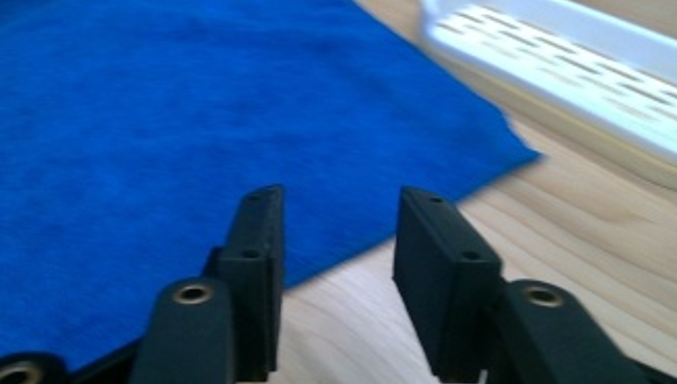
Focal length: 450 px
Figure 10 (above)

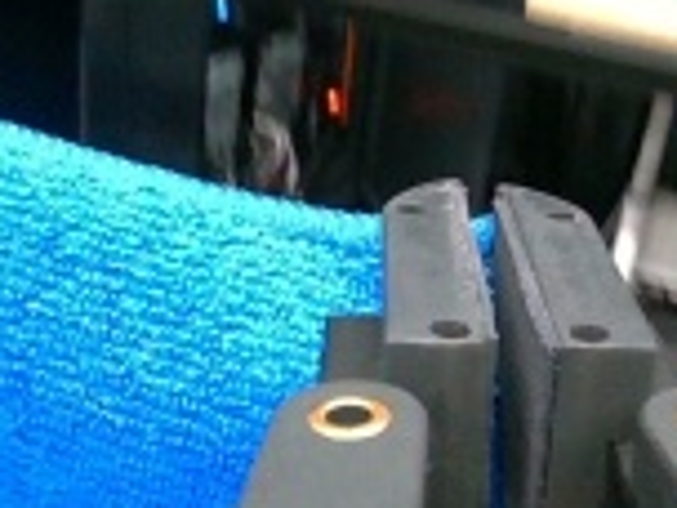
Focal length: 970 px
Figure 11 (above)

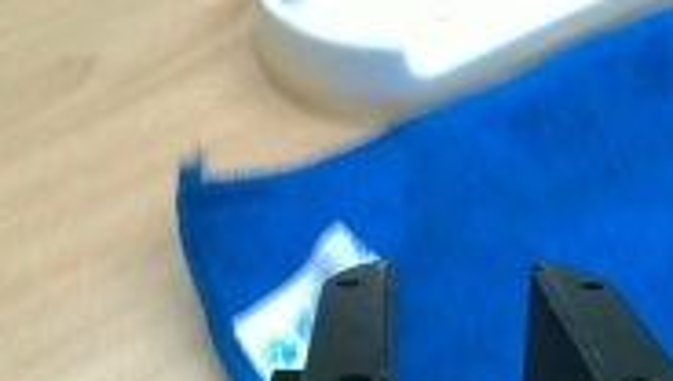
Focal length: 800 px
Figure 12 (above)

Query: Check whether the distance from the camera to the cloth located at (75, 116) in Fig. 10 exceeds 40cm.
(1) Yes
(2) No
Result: 2
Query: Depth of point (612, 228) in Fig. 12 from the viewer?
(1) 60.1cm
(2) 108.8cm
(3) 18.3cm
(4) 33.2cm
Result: 3
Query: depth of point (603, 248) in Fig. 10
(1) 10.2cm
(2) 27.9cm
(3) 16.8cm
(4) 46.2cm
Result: 3
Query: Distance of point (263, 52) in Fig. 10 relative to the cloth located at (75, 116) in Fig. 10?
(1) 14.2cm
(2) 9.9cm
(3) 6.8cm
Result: 2
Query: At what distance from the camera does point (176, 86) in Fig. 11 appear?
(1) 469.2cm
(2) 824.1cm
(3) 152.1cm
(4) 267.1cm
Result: 3
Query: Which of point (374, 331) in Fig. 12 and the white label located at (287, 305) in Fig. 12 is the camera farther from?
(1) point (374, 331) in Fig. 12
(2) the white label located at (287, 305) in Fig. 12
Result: 2
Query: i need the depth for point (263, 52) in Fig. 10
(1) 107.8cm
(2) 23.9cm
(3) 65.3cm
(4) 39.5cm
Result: 2
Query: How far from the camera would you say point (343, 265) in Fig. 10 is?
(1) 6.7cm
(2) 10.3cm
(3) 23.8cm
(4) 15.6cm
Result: 4
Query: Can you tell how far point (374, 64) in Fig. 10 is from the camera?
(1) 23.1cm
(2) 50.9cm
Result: 1
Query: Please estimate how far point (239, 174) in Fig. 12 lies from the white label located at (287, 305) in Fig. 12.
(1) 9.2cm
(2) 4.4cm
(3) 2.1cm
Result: 2
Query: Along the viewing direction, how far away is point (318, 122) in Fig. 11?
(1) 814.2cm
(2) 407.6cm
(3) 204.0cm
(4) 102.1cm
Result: 3
